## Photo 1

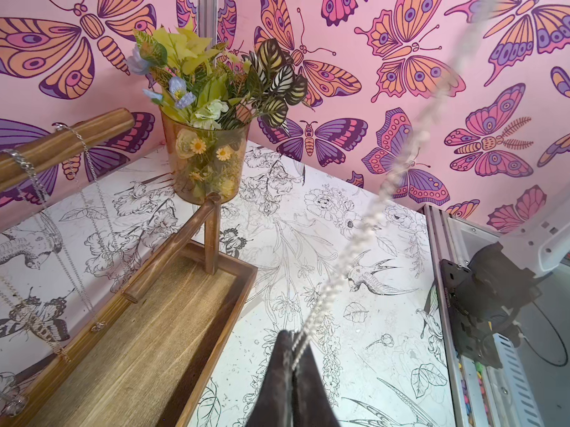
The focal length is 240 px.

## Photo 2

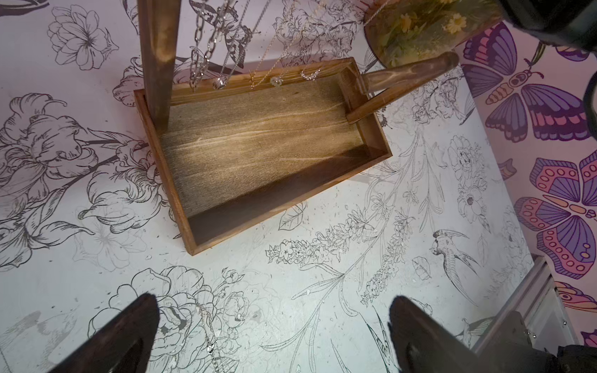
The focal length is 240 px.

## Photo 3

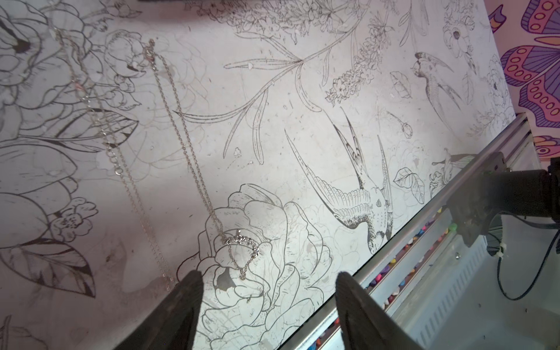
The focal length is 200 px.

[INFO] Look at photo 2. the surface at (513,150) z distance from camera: 0.629 m
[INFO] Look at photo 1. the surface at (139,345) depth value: 0.313 m
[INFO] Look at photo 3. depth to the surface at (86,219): 0.122 m
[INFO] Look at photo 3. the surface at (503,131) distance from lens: 0.403 m
